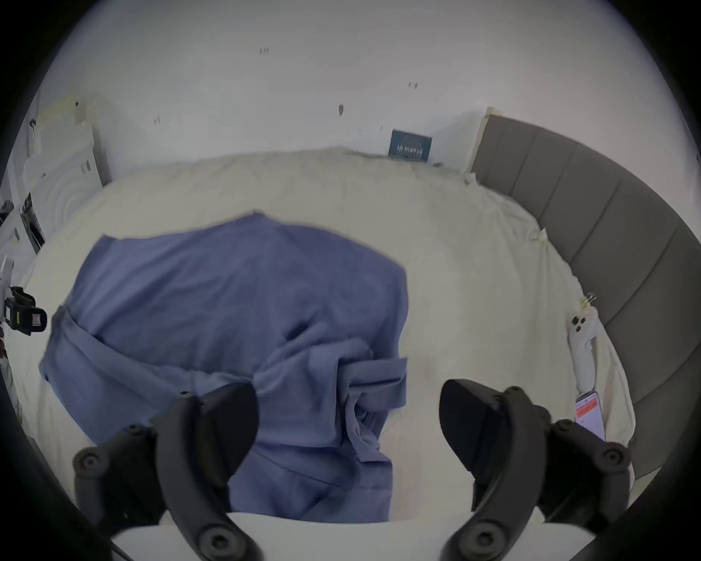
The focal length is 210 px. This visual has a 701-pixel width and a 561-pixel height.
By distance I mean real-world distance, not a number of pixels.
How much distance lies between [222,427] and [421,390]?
0.566 ft

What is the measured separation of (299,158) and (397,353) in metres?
0.675

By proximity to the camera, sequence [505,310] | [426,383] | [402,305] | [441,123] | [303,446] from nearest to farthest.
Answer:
1. [303,446]
2. [426,383]
3. [402,305]
4. [505,310]
5. [441,123]

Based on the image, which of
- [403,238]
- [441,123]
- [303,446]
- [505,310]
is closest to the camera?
[303,446]

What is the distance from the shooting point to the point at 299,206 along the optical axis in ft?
1.226

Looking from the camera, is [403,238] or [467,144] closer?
[403,238]

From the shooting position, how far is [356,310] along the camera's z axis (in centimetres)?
21.3

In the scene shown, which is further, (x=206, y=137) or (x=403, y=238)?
(x=206, y=137)

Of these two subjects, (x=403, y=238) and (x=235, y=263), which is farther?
(x=403, y=238)

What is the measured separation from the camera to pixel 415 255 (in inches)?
11.89

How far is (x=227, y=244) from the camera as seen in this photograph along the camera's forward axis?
0.884 feet

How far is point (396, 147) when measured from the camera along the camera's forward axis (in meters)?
0.799

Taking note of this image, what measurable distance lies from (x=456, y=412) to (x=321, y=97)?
994 millimetres

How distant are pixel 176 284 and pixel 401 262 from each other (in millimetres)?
313

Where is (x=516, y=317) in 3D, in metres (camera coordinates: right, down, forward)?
(0.229, 0.050, 0.234)

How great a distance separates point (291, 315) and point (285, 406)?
0.088 meters

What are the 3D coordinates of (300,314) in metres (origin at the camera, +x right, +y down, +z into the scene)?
(-0.049, 0.033, 0.205)

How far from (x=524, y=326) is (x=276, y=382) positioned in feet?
1.021

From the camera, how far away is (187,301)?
0.700ft

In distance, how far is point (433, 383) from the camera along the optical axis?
18.4cm

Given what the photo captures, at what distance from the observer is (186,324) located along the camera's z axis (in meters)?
0.195

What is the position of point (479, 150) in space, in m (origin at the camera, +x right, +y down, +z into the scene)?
(0.513, -0.520, 0.650)

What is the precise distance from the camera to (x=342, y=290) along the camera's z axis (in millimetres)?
225
